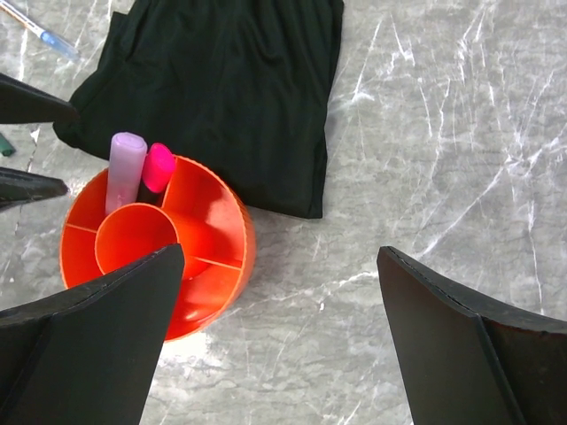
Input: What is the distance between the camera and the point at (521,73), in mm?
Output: 375 millimetres
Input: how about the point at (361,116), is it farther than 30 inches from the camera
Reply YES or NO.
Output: NO
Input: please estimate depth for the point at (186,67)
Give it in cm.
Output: 36.4 centimetres
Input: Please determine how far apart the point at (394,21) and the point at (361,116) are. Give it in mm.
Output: 117 millimetres
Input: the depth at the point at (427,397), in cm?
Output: 9.6 centimetres
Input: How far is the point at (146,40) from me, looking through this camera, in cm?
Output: 36.6 centimetres
